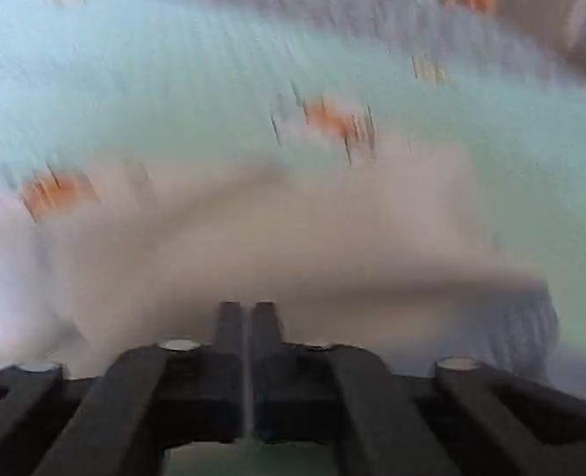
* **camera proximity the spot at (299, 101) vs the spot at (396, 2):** spot at (299, 101)
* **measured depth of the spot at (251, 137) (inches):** 21.5
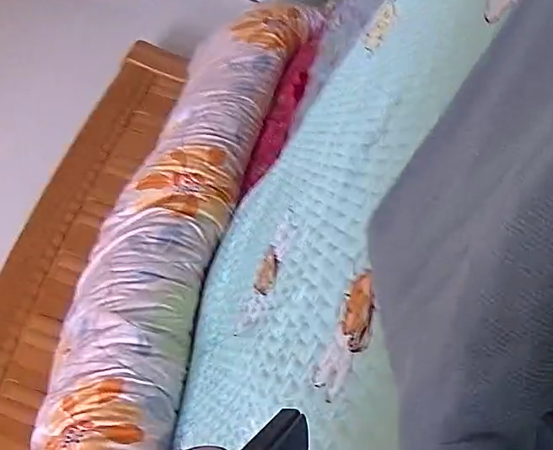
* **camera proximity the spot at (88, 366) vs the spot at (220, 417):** spot at (220, 417)
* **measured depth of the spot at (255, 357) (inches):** 27.1
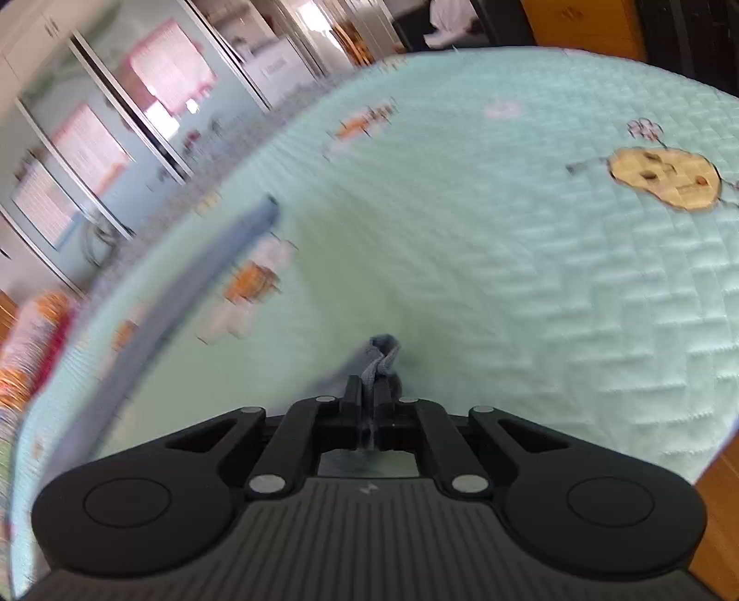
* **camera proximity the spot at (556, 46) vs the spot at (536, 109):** spot at (536, 109)
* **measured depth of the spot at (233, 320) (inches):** 14.0
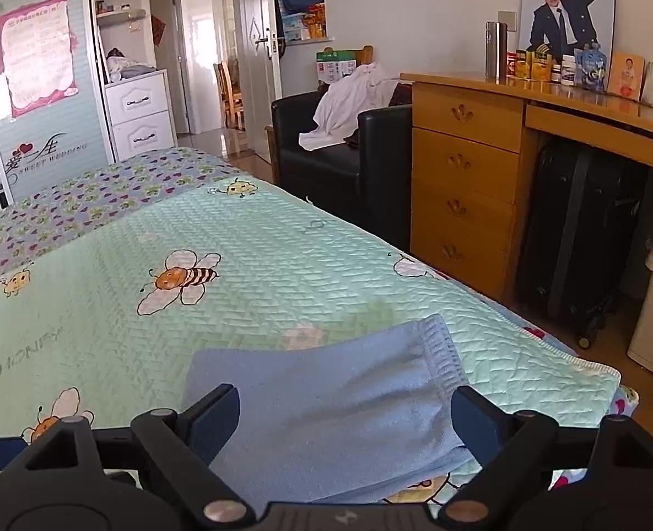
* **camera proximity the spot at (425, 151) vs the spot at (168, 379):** spot at (168, 379)
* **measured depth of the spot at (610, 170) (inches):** 31.7
